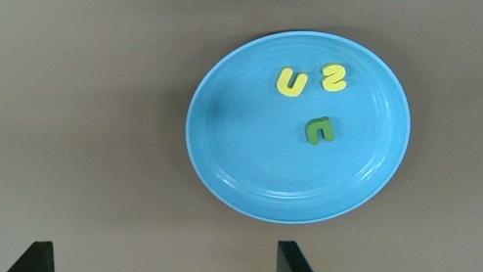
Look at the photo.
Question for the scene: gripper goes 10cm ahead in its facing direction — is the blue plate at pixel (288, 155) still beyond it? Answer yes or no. yes
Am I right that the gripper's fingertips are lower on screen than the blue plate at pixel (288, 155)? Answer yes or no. yes
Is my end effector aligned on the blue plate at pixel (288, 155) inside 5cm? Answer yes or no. no
